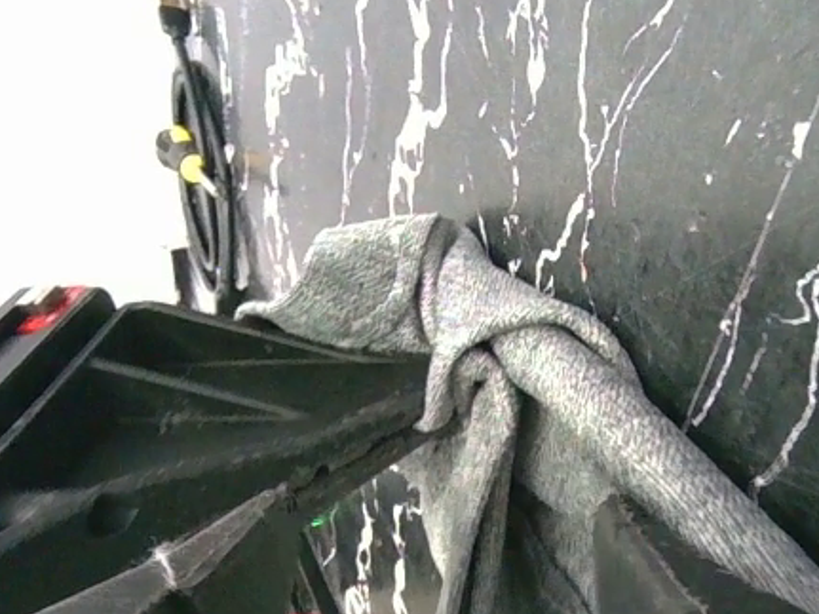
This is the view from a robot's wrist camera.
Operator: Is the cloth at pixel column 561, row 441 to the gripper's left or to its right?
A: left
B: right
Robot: B
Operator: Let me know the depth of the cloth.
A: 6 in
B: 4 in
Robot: A
